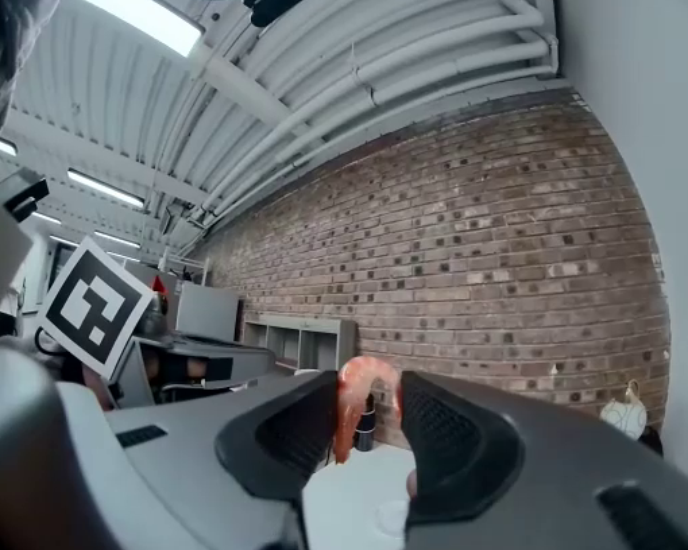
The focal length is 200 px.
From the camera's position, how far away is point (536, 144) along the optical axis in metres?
0.597

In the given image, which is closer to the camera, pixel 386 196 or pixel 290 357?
pixel 386 196

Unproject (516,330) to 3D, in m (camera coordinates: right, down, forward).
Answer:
(0.608, 0.205, 0.568)

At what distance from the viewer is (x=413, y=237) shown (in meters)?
0.907

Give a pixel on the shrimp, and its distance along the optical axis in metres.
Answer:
[360, 402], 0.105 metres

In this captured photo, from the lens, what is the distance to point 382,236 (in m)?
1.018

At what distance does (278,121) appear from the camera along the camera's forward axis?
131.5 centimetres

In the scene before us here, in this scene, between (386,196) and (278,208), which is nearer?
(386,196)

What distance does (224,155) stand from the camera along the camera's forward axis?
72.94 inches

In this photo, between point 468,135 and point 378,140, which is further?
point 378,140

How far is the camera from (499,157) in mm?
706

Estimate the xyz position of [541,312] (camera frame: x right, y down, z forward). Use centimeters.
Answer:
(69.1, 13.5, 52.3)

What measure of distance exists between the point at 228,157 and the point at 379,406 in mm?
2530

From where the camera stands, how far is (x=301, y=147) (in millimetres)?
1314

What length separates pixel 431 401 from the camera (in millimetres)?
72

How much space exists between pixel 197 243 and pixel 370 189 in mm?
3762

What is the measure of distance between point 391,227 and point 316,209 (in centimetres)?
64.5

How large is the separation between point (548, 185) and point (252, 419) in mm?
1079
